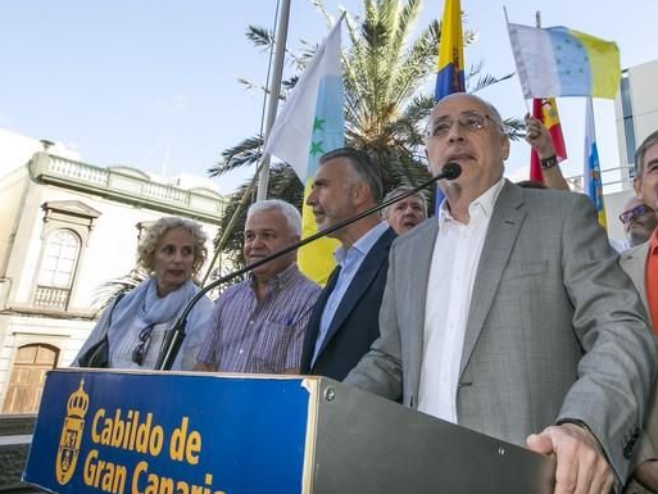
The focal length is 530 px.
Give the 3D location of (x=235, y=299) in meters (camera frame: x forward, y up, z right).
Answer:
(2.90, -0.29, -0.51)

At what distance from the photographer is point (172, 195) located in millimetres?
22720

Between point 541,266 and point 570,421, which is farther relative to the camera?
point 541,266

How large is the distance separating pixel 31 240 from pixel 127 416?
2124 cm

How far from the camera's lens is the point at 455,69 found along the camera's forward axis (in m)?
4.78

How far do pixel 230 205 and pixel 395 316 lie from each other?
11.1 m

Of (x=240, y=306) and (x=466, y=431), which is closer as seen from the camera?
(x=466, y=431)

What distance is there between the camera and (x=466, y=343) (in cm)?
134

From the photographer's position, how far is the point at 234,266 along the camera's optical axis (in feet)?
43.9

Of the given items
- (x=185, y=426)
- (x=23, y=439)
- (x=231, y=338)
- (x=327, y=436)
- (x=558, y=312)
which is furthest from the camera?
(x=23, y=439)

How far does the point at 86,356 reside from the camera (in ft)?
9.78

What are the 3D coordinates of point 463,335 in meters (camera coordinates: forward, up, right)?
(1.42, -0.24, 0.37)

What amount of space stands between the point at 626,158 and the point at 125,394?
50.7ft

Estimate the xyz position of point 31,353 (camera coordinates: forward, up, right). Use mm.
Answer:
(18992, -3794, -10590)

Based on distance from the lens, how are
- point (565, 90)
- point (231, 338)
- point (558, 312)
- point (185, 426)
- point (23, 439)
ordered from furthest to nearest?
1. point (565, 90)
2. point (23, 439)
3. point (231, 338)
4. point (558, 312)
5. point (185, 426)

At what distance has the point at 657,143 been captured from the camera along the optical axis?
219 cm

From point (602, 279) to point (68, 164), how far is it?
880 inches

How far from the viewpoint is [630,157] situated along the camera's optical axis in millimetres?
13562

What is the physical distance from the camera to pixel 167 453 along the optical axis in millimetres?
739

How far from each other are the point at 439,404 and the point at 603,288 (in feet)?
1.67

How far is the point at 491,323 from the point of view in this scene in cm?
135

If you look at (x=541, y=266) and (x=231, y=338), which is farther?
(x=231, y=338)

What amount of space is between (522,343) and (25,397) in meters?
21.0
